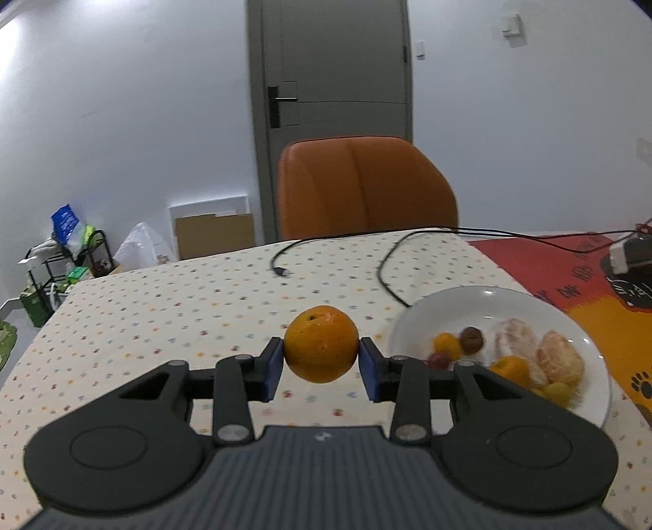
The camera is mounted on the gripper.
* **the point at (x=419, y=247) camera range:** 46cm.
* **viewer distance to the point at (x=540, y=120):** 69cm.
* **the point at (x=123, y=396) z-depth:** 7cm.
